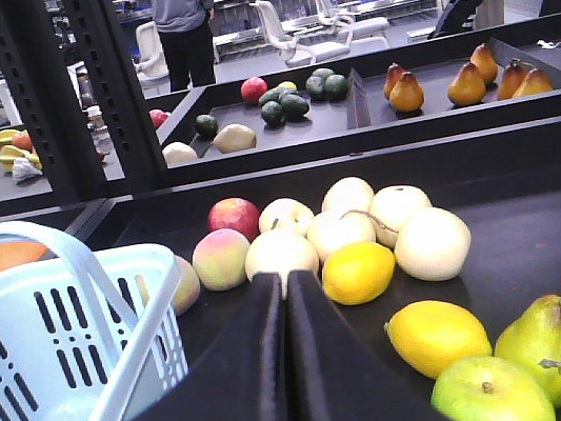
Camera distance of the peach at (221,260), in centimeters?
~64.3 cm
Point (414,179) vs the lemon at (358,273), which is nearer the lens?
the lemon at (358,273)
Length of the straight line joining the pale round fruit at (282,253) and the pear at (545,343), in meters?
~0.281 m
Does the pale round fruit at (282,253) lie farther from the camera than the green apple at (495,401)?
yes
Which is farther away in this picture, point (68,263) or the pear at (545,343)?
the pear at (545,343)
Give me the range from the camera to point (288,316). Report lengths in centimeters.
~10.6 cm
